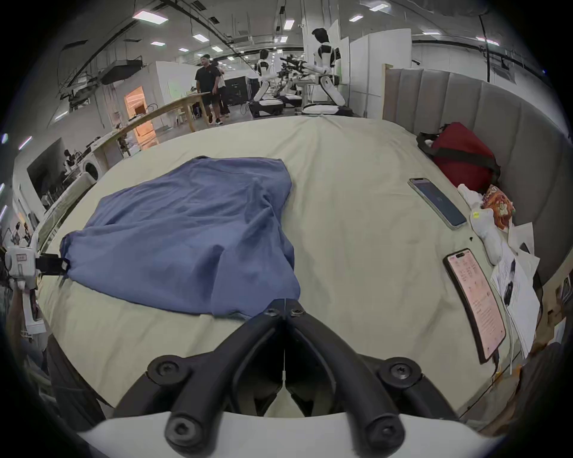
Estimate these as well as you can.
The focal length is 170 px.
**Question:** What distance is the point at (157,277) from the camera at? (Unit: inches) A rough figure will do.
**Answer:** 7 inches

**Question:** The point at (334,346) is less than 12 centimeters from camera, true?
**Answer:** yes

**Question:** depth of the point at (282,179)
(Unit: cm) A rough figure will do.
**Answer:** 28 centimeters

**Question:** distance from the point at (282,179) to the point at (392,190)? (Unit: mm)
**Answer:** 203 millimeters

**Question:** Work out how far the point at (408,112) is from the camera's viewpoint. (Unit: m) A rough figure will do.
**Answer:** 0.53 meters

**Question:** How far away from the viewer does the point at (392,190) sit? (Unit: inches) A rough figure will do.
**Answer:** 11 inches

